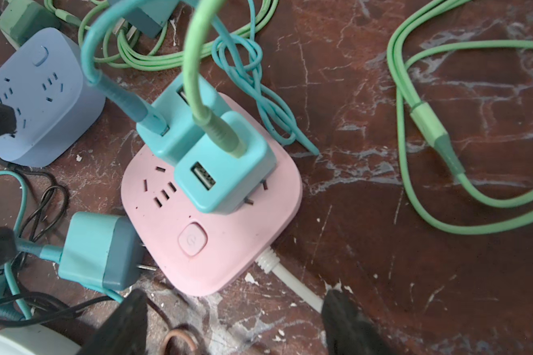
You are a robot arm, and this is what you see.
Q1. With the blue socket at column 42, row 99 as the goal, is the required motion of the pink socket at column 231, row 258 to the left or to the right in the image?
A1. Left

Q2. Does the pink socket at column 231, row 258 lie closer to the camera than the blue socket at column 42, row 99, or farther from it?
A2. Closer

